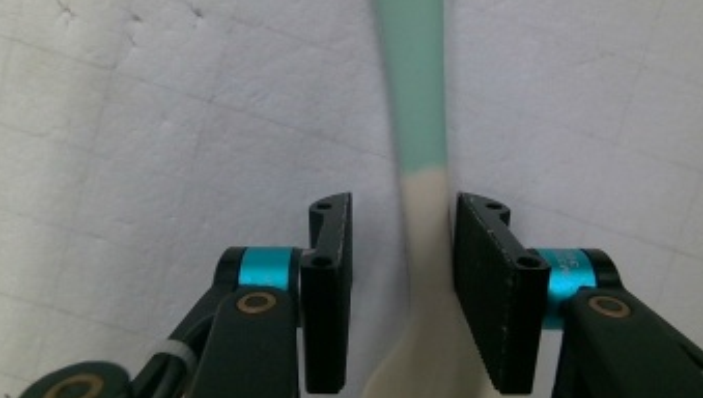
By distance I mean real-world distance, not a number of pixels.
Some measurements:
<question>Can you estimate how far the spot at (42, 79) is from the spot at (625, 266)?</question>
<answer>The distance of the spot at (625, 266) from the spot at (42, 79) is about 147mm.</answer>
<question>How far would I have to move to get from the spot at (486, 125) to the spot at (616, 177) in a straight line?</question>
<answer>From the spot at (486, 125) to the spot at (616, 177) it is 35mm.</answer>
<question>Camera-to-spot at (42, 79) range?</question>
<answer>The distance from the camera to the spot at (42, 79) comes out to 106mm.</answer>
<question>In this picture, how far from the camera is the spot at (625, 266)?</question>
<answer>The distance from the camera to the spot at (625, 266) comes out to 110mm.</answer>
